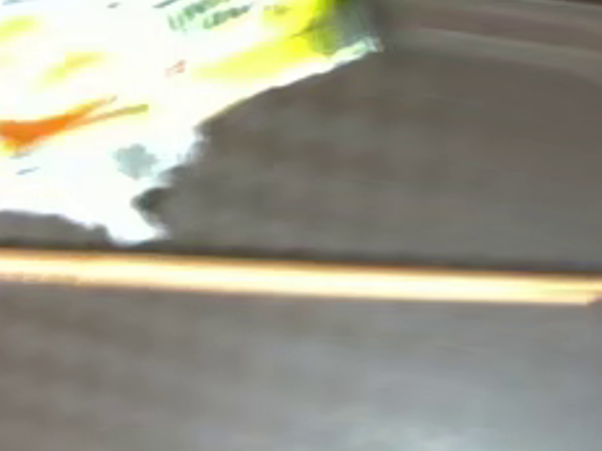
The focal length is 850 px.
Query: With the spot at pixel (561, 405) as zero, what's the depth of the spot at pixel (149, 269)? In centimetres, please. Number only.
Result: 5.5
Query: How far from the camera would you say the spot at pixel (269, 447) is? In centimetres, please. Number only.
Result: 27.7
Query: Estimate the camera's range to the spot at pixel (514, 63). In centimetres, please. Number only.
Result: 23.6
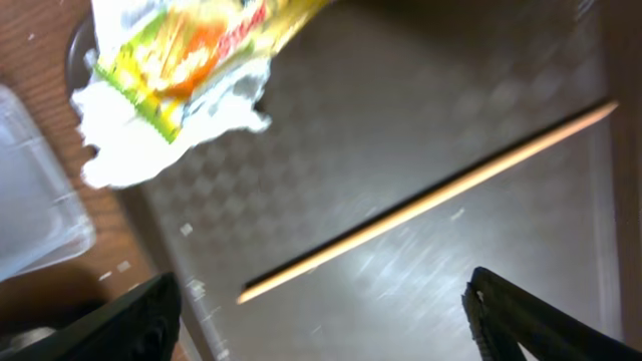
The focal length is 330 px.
Query: How far from the camera would you say the spot at pixel (448, 286) is? In centimetres, please. Number only.
Result: 20.1
Query: Estimate the camera's range to the spot at pixel (131, 108). In centimetres, please. Number only.
Result: 17.4
